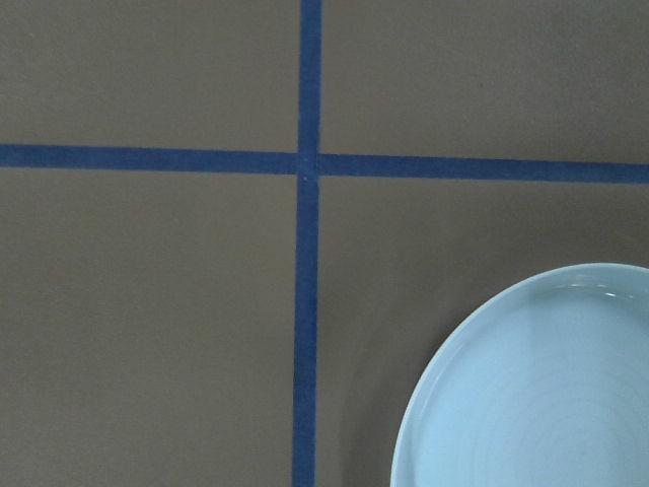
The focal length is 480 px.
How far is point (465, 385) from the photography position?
21.7cm

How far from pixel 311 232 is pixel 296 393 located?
7.2 cm

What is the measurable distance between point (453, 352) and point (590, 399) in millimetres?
70

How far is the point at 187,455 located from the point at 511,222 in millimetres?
180

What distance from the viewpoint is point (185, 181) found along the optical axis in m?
0.212

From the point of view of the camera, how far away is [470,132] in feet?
0.744

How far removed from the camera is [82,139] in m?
0.208

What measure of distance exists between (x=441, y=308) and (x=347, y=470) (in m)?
0.084

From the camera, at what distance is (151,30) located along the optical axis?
8.41 inches

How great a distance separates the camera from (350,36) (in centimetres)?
22.3

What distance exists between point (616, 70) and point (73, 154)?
10.21 inches

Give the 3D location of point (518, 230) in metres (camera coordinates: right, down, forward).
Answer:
(0.092, -0.010, 0.227)

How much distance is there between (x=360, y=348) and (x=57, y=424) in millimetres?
133

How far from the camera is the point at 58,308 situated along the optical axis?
20.3 centimetres

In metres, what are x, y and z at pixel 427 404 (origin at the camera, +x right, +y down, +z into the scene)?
(0.046, 0.068, 0.215)

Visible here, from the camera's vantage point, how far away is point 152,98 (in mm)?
212

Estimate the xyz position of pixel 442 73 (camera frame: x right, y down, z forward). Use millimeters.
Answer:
(56, -85, 227)

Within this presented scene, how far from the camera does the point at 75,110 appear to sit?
0.684 feet
